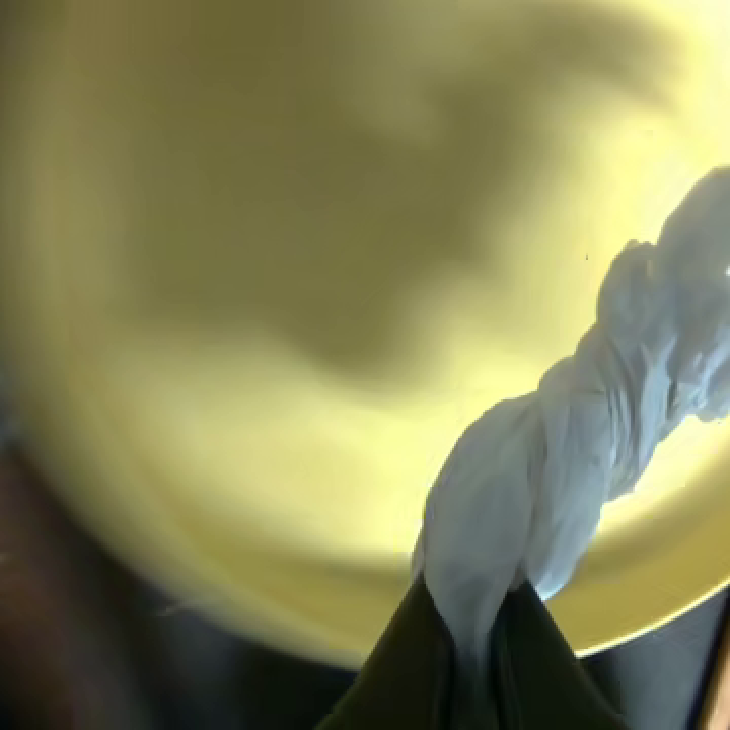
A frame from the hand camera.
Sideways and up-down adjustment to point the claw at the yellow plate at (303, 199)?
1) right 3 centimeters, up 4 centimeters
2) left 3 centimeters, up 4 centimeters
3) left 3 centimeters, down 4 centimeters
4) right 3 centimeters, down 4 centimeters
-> 2
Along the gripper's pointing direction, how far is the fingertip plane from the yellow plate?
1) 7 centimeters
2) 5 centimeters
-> 1
